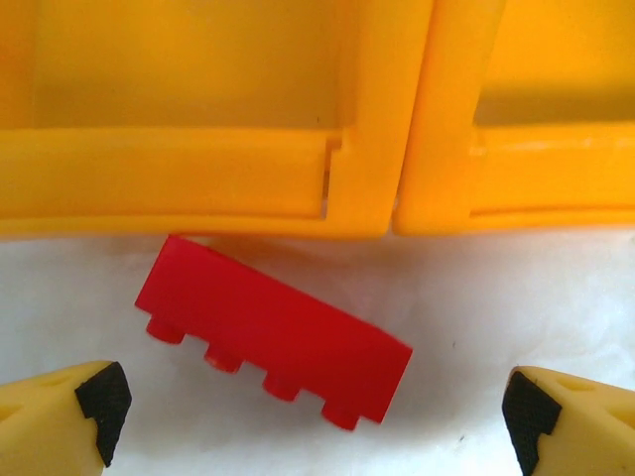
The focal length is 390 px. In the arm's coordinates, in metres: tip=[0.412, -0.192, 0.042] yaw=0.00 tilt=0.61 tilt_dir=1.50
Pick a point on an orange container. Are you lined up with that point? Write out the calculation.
Orange container: pixel (179, 183)
Spot straight below the gripper: (313, 381)
Error right in the image ≈ -0.031 m
Error up in the image ≈ 0.045 m
Image right, in the arm's axes = (cos(yaw), sin(yaw)) = (cos(0.00), sin(0.00)) = (1.000, 0.000)
Image up, in the arm's axes = (-sin(yaw), cos(yaw)) = (0.000, 1.000)
Move = error right × image right + error up × image up = -0.031 × (1.000, 0.000) + 0.045 × (0.000, 1.000) = (-0.031, 0.045) m
Goal = tip + move = (0.412, -0.192) + (-0.031, 0.045) = (0.381, -0.147) m
Distance to move = √((-0.031)² + 0.045²) = 0.055 m
Lined up (within 0.02 m)? 0.055 ≥ 0.02, so no
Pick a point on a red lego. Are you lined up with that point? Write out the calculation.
Red lego: pixel (268, 337)
Spot straight below the gripper: (313, 381)
Error right in the image ≈ -0.011 m
Error up in the image ≈ 0.011 m
Image right, in the arm's axes = (cos(yaw), sin(yaw)) = (cos(0.00), sin(0.00)) = (1.000, 0.000)
Image up, in the arm's axes = (-sin(yaw), cos(yaw)) = (0.000, 1.000)
Move = error right × image right + error up × image up = -0.011 × (1.000, 0.000) + 0.011 × (0.000, 1.000) = (-0.011, 0.011) m
Goal = tip + move = (0.412, -0.192) + (-0.011, 0.011) = (0.401, -0.181) m
Distance to move = √((-0.011)² + 0.011²) = 0.016 m
Lined up (within 0.02 m)? 0.016 < 0.02, so yes
